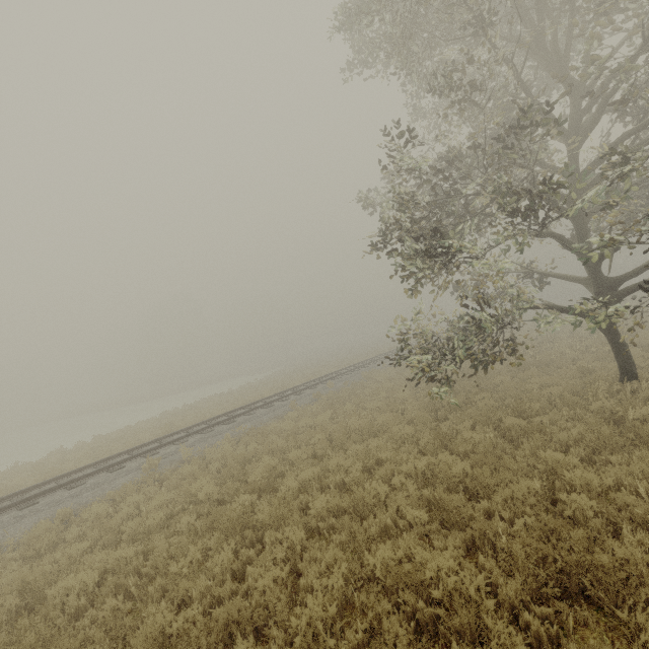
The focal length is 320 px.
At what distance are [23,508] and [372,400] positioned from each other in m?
12.9

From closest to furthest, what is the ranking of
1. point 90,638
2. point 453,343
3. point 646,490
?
1. point 90,638
2. point 646,490
3. point 453,343

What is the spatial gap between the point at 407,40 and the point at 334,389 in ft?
51.9

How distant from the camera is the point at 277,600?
4383 mm

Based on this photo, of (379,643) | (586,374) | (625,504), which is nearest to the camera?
(379,643)

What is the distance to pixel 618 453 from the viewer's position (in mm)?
6457

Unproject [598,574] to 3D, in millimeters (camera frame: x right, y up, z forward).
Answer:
(3051, -2780, 3609)

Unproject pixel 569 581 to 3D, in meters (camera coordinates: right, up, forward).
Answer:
(2.94, -3.09, 3.89)

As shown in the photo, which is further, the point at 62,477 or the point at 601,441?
the point at 62,477

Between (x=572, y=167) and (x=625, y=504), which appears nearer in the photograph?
(x=625, y=504)

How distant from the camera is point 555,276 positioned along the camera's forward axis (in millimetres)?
10773

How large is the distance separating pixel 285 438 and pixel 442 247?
8316mm

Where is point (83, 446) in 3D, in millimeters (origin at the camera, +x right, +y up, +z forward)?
(-14797, -7508, 19938)

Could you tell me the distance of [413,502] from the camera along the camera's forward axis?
239 inches

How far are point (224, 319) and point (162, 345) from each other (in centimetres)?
1905

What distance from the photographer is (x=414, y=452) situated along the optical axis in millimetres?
8219

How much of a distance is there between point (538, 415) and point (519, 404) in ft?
2.28

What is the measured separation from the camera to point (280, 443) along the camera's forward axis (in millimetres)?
11125

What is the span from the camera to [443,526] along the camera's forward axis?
5.66 m

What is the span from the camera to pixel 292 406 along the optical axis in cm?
1650

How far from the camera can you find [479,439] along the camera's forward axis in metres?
7.96

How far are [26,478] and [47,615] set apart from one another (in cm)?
1342

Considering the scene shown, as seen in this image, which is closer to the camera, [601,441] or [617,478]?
[617,478]
